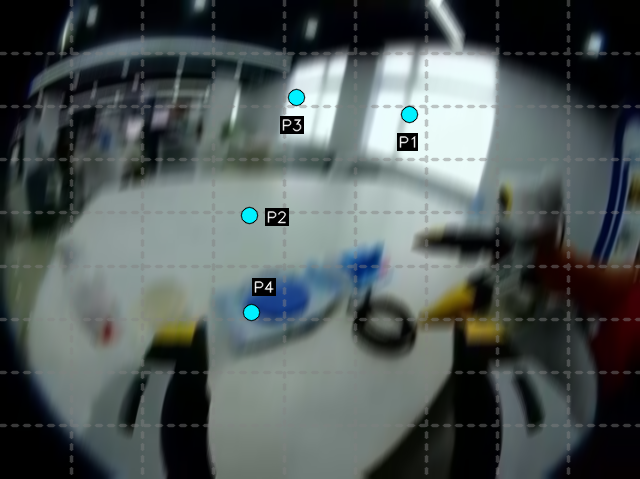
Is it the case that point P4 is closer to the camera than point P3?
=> yes
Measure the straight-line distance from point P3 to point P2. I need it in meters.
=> 4.14
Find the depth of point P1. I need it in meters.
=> 2.22
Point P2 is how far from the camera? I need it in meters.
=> 0.61
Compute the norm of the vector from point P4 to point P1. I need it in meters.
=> 2.76
